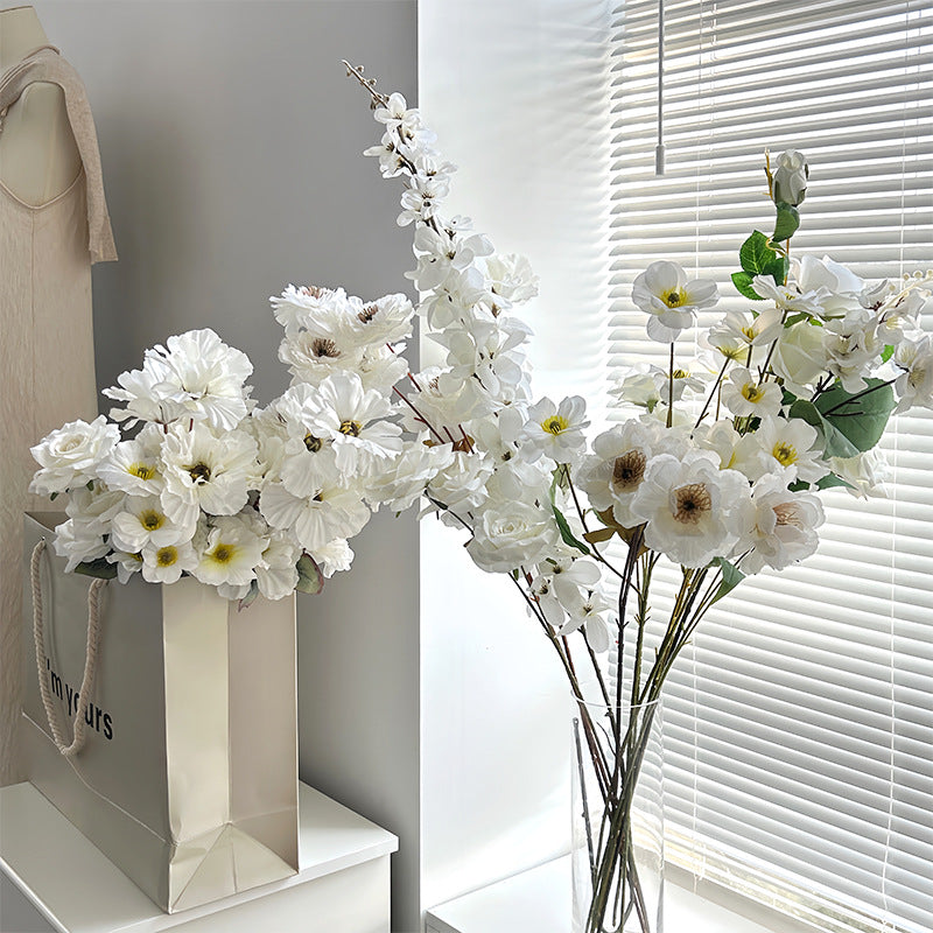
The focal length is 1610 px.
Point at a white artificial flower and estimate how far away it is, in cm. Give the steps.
Location: (187, 383)
Endpoints: (105, 394), (252, 371)
Apparent size = sqrt((252 - 105)^2 + (394 - 371)^2) = 149 px
True size: about 11.8 cm
Distance = focal length * true size / apparent size = 1610 * 11.8 / 149 = 127.5 cm
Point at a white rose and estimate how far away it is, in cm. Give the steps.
Location: (72, 455)
Endpoints: (29, 488), (114, 425)
Apparent size = sqrt((114 - 29)^2 + (488 - 425)^2) = 106 px
True size: about 8.4 cm
Distance = focal length * true size / apparent size = 1610 * 8.4 / 106 = 127.6 cm
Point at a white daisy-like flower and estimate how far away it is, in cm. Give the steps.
Location: (691, 507)
Endpoints: (659, 454), (720, 555)
Apparent size = sqrt((720 - 659)^2 + (555 - 454)^2) = 118 px
True size: about 7.7 cm
Distance = focal length * true size / apparent size = 1610 * 7.7 / 118 = 105.1 cm
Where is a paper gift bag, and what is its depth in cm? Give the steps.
Location: (166, 727)
Endpoints: (43, 513), (253, 884)
Apparent size = sqrt((253 - 43)^2 + (884 - 513)^2) = 426 px
True size: about 36.3 cm
Distance = focal length * true size / apparent size = 1610 * 36.3 / 426 = 137.2 cm
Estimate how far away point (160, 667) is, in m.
1.32
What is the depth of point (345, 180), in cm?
155.5
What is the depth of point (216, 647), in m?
1.35
